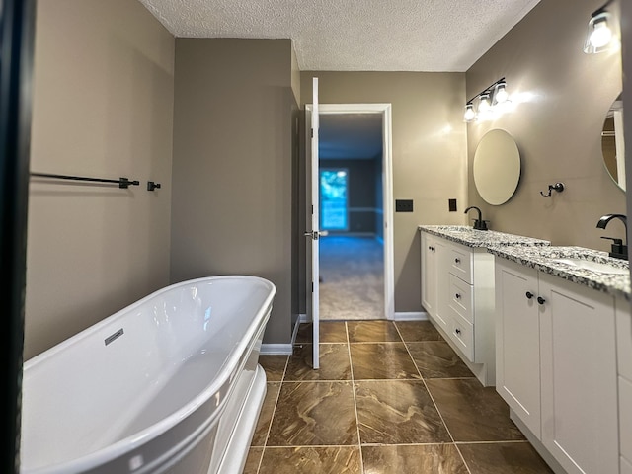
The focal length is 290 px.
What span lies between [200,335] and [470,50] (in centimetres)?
303

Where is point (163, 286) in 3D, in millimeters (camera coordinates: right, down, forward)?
(-1142, 373, 2182)

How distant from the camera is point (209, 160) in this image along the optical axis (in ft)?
7.40

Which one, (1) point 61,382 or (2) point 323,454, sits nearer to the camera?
(1) point 61,382

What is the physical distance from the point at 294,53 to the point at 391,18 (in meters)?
0.80

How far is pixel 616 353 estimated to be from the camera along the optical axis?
2.79 feet

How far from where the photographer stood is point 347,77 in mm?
2787

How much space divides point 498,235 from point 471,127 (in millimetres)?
1183

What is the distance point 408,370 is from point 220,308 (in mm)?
1333

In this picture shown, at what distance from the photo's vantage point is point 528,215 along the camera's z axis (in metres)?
2.00

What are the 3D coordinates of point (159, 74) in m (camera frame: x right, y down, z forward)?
(-1.11, -1.15, 2.06)

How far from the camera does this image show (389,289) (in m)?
2.82

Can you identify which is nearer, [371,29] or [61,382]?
[61,382]

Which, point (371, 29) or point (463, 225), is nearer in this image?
point (371, 29)

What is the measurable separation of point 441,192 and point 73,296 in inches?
113

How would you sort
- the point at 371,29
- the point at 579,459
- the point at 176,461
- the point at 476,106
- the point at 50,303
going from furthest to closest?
the point at 476,106 > the point at 371,29 > the point at 50,303 > the point at 579,459 > the point at 176,461

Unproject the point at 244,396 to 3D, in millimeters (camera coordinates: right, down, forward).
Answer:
(-363, 809, 1478)

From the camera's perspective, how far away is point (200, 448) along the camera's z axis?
2.74 ft

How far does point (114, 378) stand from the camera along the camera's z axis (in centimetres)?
129

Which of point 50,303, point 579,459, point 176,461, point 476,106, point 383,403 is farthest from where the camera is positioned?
point 476,106

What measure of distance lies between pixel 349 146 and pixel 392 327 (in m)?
5.31

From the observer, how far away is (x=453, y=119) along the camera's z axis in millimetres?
2809

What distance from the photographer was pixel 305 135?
9.18 feet
